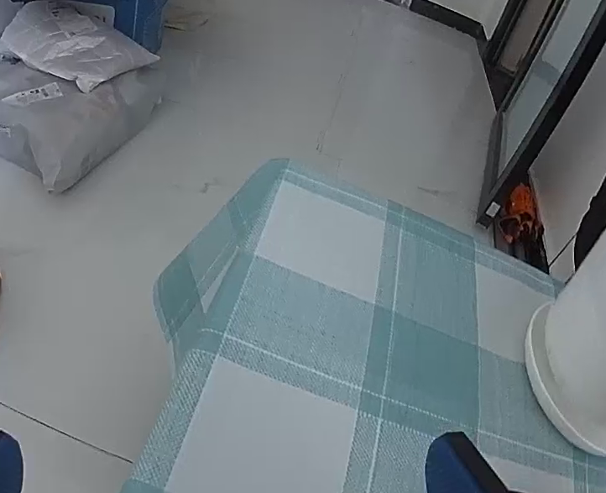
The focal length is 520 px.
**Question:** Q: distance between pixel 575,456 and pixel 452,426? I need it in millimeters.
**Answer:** 95 millimeters.

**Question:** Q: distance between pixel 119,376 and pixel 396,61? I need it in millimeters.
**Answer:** 1438 millimeters.

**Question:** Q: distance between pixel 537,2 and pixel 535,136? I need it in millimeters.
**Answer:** 1158 millimeters.

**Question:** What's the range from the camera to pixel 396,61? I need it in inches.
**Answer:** 66.6 inches.

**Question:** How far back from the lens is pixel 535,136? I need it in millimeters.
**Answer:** 952 millimeters.

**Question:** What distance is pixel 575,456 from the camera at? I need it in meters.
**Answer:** 0.268 meters.

